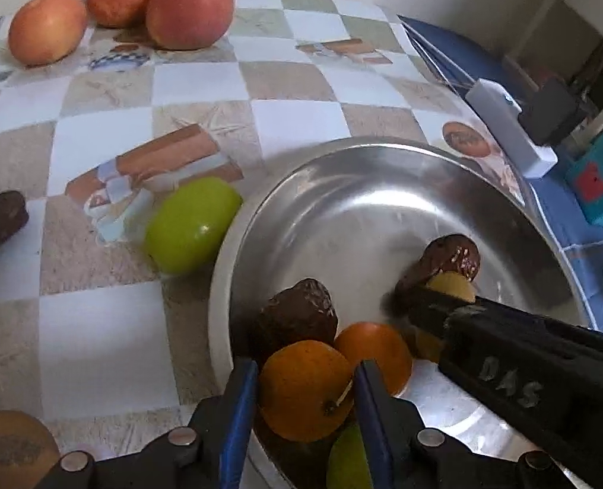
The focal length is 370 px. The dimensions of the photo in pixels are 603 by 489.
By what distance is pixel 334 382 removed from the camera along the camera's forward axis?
0.366 feet

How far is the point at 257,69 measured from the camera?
26.3 cm

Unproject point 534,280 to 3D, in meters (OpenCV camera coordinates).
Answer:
(0.162, 0.022, 0.216)

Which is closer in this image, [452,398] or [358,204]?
[452,398]

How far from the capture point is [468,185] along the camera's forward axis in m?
0.227

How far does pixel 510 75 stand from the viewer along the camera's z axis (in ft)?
1.516

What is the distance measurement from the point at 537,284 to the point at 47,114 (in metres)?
0.357

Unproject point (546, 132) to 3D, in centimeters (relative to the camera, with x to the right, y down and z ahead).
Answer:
(22.9, -11.0, 27.6)

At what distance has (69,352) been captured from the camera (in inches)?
5.42

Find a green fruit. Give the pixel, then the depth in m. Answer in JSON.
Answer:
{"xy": [192, 224], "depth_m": 0.150}

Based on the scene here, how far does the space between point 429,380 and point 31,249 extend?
8.87 inches

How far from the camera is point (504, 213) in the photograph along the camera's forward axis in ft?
0.739

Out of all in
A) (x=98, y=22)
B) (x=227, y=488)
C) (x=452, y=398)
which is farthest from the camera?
(x=98, y=22)

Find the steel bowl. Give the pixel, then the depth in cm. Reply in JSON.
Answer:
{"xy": [355, 175], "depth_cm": 20.9}

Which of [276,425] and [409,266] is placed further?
[409,266]

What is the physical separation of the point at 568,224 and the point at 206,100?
1.082ft

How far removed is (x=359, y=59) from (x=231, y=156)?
0.199 m

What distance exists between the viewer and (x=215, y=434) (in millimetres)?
76

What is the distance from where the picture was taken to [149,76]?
23.4 centimetres

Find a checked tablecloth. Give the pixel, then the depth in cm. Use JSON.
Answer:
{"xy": [57, 329], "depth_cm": 14.1}
